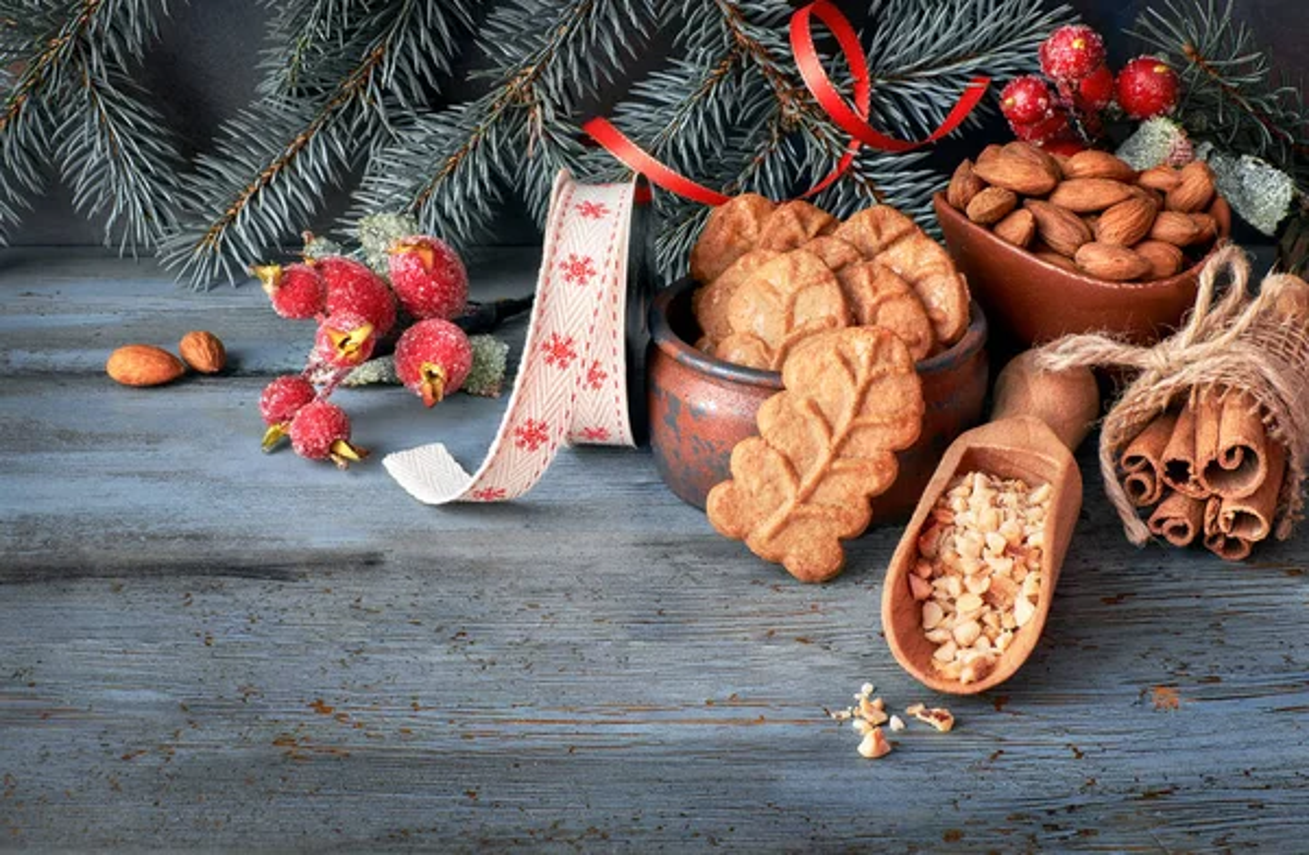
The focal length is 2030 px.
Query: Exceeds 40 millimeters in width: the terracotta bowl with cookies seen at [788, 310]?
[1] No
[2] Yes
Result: 2
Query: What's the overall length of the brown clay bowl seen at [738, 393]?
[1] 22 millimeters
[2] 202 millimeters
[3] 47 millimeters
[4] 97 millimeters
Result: 4
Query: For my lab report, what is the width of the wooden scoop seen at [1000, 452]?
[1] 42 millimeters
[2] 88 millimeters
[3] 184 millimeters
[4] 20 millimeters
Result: 1
